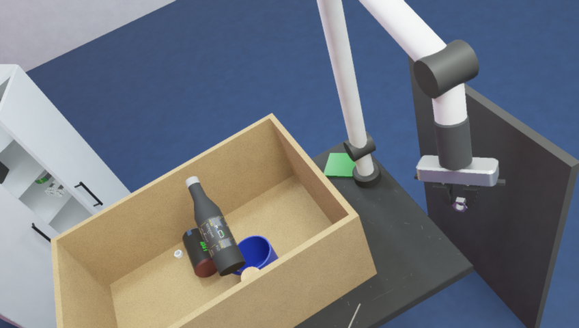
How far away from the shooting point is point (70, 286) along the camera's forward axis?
965 millimetres

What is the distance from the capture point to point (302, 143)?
2237 mm

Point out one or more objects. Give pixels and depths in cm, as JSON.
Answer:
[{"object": "can", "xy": [199, 253], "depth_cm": 106.7}, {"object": "nut", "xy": [458, 207], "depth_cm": 67.9}, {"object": "tile", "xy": [339, 166], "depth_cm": 120.8}, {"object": "bottle", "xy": [215, 231], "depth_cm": 93.5}]

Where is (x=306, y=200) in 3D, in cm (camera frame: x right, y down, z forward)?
(4.6, 9.6, 116.6)

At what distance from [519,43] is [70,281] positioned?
7.466 feet

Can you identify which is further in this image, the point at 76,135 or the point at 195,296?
the point at 76,135

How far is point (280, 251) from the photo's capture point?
1.083 metres

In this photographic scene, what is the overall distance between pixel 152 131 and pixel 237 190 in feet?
5.589

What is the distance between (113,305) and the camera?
1.123 m

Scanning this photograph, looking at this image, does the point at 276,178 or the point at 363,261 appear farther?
the point at 276,178

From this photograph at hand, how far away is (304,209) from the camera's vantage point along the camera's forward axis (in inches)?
45.21

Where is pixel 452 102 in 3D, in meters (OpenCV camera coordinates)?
(0.209, -0.079, 0.568)

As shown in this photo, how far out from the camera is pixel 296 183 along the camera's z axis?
1218 mm

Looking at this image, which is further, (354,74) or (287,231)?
(287,231)

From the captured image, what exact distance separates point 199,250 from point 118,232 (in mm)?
206

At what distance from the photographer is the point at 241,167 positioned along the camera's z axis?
1.142m

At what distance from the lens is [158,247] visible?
1.172 m

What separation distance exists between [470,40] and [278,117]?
1119mm
